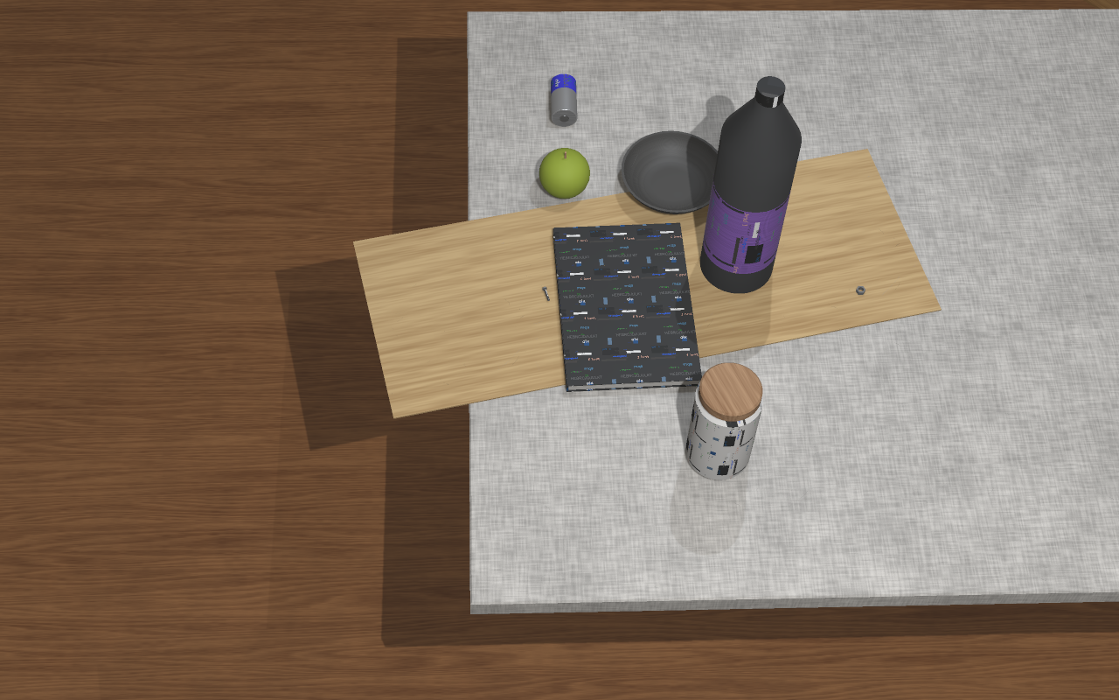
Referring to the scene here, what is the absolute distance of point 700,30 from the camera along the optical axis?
86.84 inches

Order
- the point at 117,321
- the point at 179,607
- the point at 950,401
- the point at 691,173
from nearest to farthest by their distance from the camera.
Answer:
the point at 950,401
the point at 691,173
the point at 179,607
the point at 117,321

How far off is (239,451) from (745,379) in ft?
4.147

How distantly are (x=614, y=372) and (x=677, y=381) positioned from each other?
73 millimetres

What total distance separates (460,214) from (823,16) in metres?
1.003

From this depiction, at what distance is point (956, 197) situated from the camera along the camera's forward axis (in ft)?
6.755

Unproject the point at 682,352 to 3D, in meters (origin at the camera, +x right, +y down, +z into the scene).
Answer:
(0.141, 0.003, 1.901)

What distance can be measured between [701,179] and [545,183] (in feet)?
0.655

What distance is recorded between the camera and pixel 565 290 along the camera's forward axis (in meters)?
1.944

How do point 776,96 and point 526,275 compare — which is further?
point 526,275

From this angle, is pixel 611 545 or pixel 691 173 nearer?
pixel 611 545

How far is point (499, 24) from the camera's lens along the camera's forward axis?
220.1 cm

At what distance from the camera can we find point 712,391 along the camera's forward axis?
5.663 feet

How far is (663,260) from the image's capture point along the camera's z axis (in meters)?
1.973

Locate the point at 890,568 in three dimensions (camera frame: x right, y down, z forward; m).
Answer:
(0.355, 0.234, 1.773)

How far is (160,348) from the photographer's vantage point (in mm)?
2867

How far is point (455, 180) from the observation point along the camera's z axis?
3093mm
